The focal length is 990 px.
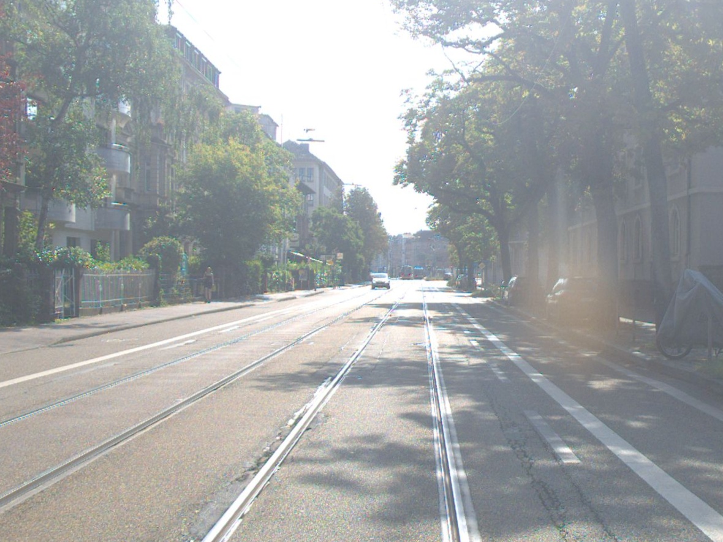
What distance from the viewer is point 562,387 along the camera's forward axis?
13258 millimetres

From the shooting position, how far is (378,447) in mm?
8794

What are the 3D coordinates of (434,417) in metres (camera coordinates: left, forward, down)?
(-0.78, 10.54, 1.49)

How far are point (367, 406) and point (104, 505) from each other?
4973 mm

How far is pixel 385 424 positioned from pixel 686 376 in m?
6.72

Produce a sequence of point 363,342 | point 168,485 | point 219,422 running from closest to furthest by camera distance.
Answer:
point 168,485 → point 219,422 → point 363,342

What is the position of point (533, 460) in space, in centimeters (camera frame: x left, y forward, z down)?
(-142, 810, 150)

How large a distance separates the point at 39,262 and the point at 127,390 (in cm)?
2080

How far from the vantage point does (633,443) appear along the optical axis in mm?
8933

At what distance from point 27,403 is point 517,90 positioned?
2158 cm

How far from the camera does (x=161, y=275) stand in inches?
1673

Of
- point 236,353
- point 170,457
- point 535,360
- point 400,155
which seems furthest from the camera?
point 400,155

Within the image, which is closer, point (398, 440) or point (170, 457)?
point (170, 457)

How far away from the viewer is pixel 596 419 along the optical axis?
10303mm

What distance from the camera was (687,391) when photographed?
43.0 ft

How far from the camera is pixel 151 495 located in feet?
23.2

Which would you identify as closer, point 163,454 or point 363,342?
point 163,454

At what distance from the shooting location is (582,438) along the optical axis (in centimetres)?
919

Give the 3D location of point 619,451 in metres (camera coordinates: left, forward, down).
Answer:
(-2.25, 8.48, 1.50)

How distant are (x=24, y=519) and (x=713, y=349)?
1233cm

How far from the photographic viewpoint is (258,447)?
8795 mm

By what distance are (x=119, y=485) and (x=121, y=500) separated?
54 centimetres
